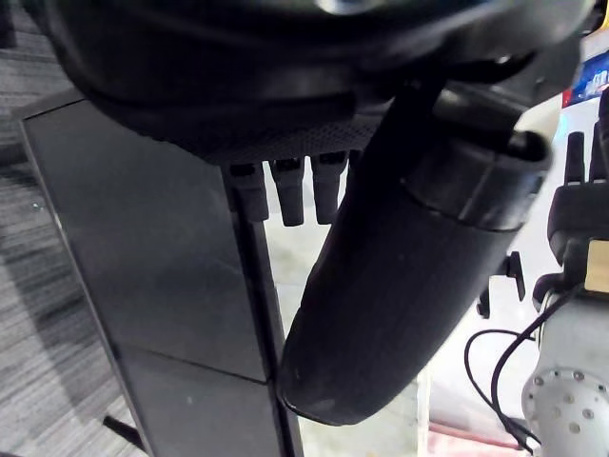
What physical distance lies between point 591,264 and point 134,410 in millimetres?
797

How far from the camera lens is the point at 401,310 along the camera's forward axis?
53mm

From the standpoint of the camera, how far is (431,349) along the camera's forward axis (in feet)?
0.198

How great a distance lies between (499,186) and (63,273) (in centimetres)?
91.9

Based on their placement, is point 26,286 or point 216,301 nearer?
point 216,301

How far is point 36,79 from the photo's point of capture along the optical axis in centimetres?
59.9

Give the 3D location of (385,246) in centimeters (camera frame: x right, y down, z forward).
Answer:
(1.2, 0.1, 4.9)

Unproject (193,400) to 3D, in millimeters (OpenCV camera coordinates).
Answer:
(-212, 271, 486)

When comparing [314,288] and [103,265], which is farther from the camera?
[103,265]

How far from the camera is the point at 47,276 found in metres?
0.660

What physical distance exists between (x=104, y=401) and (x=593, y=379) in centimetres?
105.5

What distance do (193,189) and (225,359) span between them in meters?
0.246

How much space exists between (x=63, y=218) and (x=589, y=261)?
696 millimetres

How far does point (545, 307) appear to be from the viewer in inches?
10.63

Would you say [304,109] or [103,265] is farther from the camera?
[103,265]

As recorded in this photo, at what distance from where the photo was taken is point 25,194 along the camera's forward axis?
1.996ft

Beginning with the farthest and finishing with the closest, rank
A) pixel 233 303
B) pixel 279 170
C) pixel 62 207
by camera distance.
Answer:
pixel 62 207
pixel 233 303
pixel 279 170

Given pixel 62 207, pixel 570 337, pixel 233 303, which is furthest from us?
pixel 62 207

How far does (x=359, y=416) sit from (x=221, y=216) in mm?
296

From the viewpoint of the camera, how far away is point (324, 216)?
6.62 inches

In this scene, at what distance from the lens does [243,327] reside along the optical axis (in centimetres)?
37.8

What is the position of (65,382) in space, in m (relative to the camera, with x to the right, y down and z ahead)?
(-0.637, 0.355, 0.711)

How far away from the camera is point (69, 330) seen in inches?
28.08
